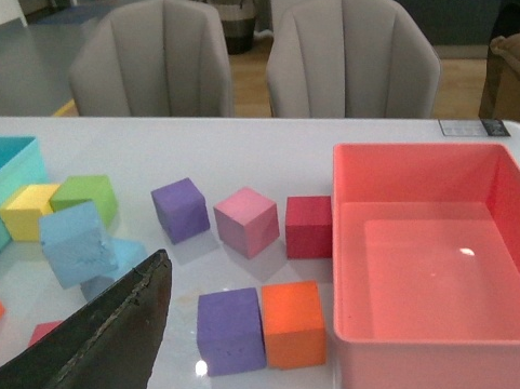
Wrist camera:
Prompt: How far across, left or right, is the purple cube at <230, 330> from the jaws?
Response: Left: 3.5 inches

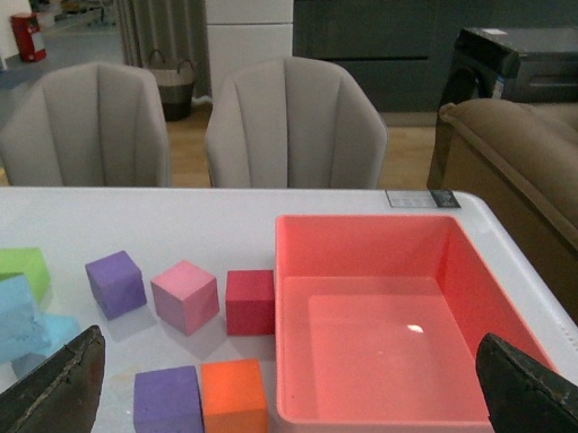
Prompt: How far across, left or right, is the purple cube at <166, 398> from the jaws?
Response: Left: 3.6 inches

